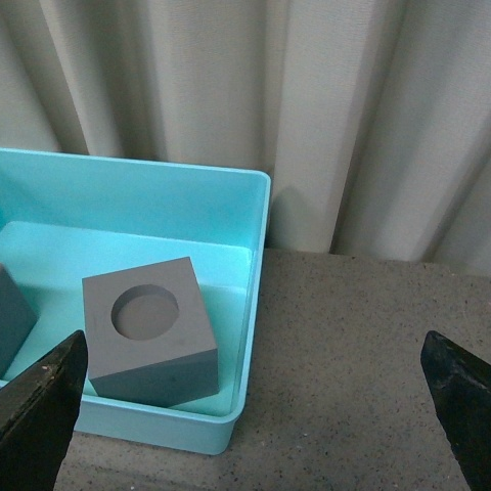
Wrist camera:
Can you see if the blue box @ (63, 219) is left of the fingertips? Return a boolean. True
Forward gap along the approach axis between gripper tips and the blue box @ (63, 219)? About 35.4 centimetres.
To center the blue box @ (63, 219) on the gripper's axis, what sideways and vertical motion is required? Left 18.4 centimetres, down 13.7 centimetres.
